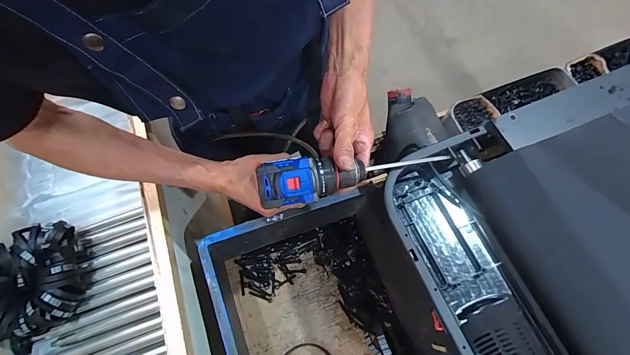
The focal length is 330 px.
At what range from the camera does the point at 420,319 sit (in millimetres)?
606

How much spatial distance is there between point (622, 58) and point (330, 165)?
94.6 centimetres

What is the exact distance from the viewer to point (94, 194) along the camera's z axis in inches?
38.94

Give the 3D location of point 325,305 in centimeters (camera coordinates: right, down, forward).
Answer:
(2.0, 27.2, 69.2)

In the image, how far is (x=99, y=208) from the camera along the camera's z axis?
37.66 inches

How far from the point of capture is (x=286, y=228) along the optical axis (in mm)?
651

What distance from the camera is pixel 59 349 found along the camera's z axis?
0.80 m

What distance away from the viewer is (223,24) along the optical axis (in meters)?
0.28

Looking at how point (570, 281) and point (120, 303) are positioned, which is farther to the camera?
point (120, 303)

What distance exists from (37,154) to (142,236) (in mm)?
724

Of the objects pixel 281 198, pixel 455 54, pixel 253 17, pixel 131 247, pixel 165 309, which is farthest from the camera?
pixel 455 54

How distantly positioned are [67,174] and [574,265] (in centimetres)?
130.5

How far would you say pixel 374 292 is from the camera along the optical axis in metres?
0.70

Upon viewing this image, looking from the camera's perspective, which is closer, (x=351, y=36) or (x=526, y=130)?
(x=351, y=36)

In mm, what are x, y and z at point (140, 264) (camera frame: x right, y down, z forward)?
(-551, 273, 987)

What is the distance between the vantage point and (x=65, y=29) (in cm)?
22.4

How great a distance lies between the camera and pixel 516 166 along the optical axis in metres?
0.44

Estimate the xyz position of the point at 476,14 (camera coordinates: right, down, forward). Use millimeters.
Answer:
(857, -871, 1817)

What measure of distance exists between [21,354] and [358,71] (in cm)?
106.9

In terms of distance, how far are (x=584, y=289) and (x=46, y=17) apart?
1.916 feet

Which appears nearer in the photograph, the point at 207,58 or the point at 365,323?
the point at 207,58

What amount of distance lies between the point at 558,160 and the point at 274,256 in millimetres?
523

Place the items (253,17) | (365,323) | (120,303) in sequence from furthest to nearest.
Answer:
1. (120,303)
2. (365,323)
3. (253,17)
